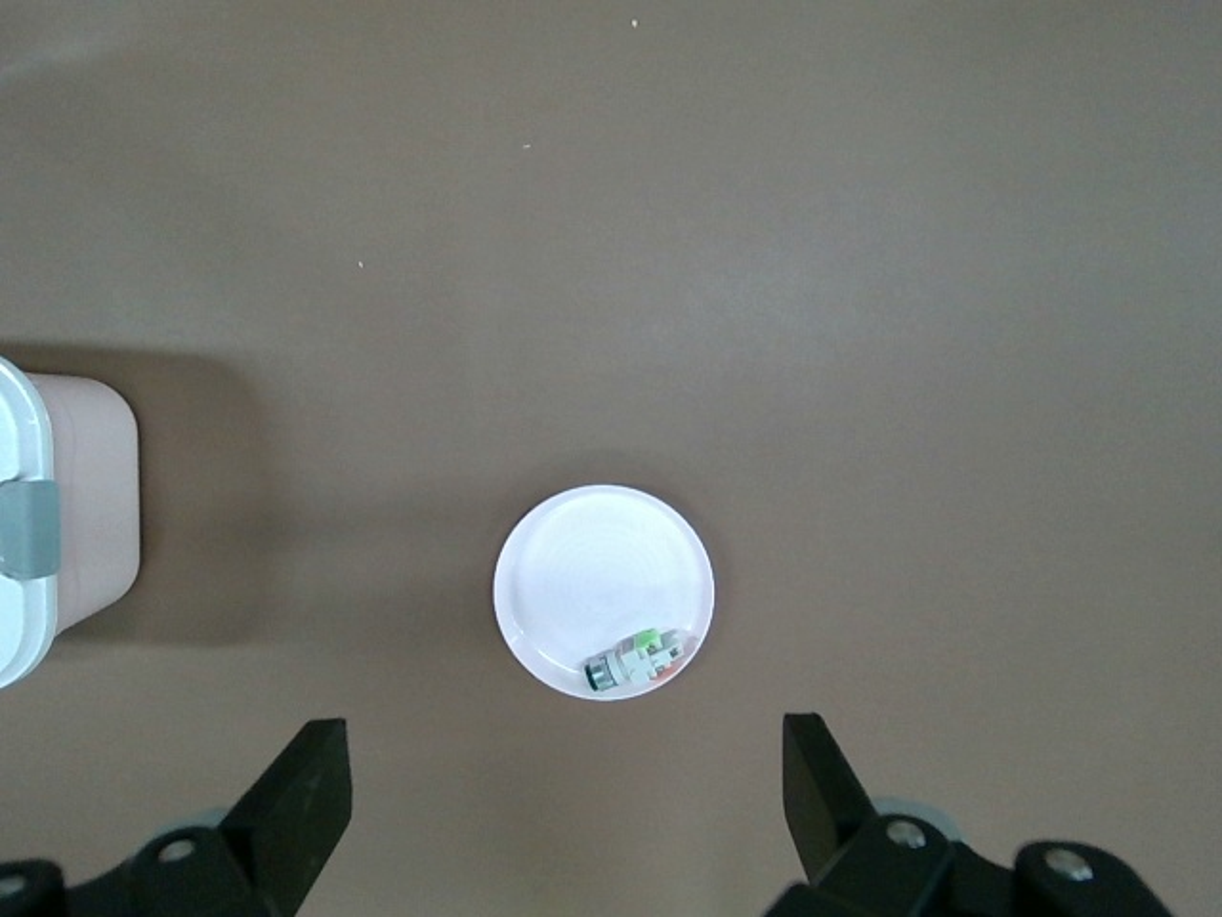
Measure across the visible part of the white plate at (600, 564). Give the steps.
Physical span ≈ 18.3 cm
Edges: (495, 593), (713, 593)
Apparent span = 713 − 495 = 218 px
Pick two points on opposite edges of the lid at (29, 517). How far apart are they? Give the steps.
Physical span ≈ 19.8 cm
Edges: (29, 381), (29, 671)
Apparent span = 671 − 381 = 290 px
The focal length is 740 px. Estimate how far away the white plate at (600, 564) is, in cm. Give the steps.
Depth = focal length × physical span ÷ apparent span = 740 × 18.3 ÷ 218 = 62.1 cm
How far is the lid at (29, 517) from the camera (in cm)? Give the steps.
Depth = focal length × physical span ÷ apparent span = 740 × 19.8 ÷ 290 = 50.5 cm
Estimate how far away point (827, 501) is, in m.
0.62
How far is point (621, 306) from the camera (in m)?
0.61
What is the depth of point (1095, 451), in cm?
61.2
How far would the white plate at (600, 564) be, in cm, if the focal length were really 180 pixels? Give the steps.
Depth = focal length × physical span ÷ apparent span = 180 × 18.3 ÷ 218 = 15.1 cm
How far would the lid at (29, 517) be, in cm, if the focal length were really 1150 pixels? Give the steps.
Depth = focal length × physical span ÷ apparent span = 1150 × 19.8 ÷ 290 = 78.5 cm
